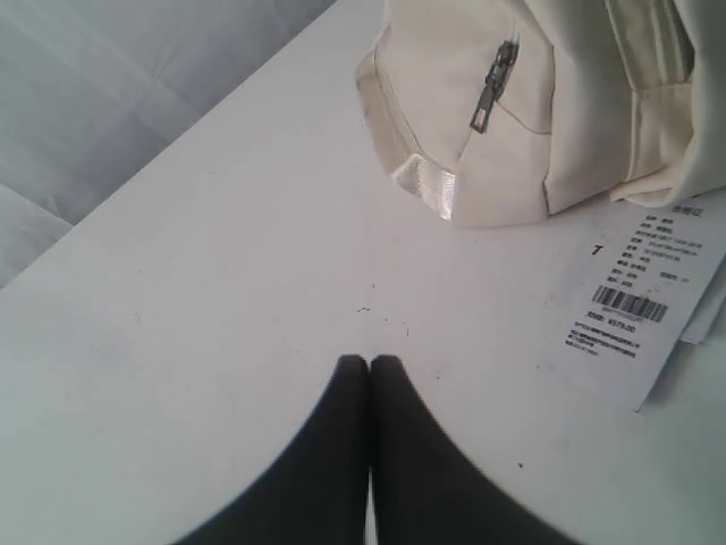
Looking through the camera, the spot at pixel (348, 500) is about 2.7 inches away.
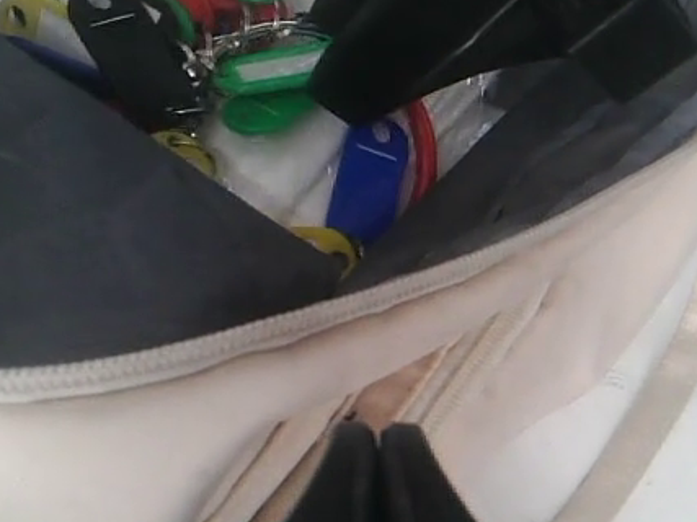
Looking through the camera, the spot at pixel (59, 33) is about 9.4 inches away.
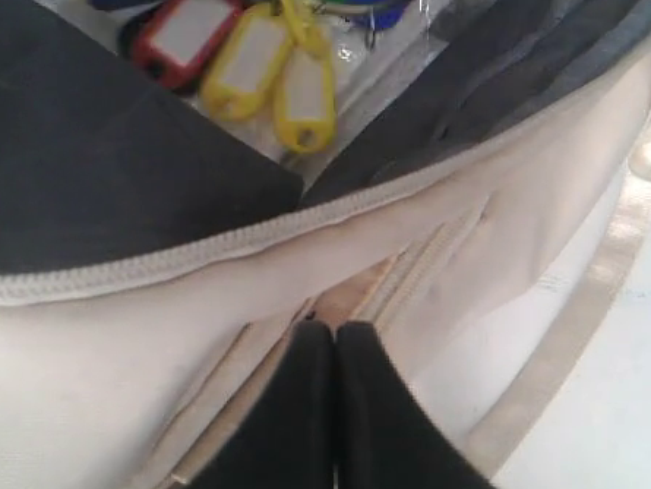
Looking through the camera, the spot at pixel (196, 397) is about 5.4 inches away.
